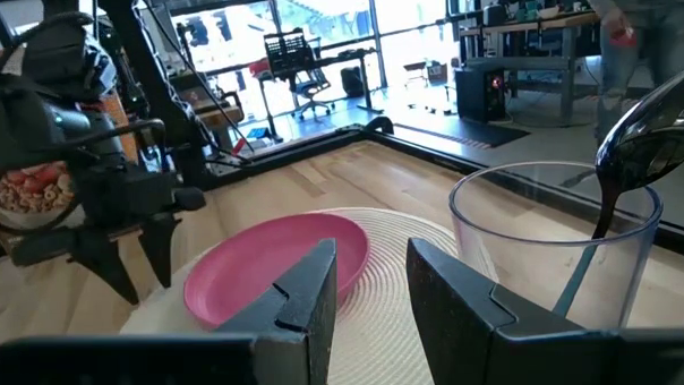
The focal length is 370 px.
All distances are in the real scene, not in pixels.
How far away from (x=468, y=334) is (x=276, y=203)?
0.496 m

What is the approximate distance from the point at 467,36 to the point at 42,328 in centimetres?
404.4

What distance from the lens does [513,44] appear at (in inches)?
137.40

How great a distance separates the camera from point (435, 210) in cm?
46.1

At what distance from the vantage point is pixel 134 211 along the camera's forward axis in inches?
14.03

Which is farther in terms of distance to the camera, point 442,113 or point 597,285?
point 442,113

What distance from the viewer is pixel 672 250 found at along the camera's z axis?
1.064ft

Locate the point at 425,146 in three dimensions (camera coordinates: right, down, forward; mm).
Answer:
(144, -79, 642)

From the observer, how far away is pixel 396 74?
4.192m

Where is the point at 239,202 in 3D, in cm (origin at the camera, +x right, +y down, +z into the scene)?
(-15.9, 1.5, 57.7)

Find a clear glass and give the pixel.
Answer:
(552,254)

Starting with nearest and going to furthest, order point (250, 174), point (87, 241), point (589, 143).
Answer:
point (87, 241) → point (250, 174) → point (589, 143)

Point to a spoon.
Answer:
(630, 152)

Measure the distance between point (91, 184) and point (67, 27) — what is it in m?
0.155

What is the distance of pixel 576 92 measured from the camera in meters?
3.457

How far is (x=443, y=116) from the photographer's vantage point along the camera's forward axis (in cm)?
392.0

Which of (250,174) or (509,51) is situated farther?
(509,51)

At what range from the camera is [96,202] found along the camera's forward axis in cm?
34.7

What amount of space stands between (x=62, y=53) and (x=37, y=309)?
26.6cm
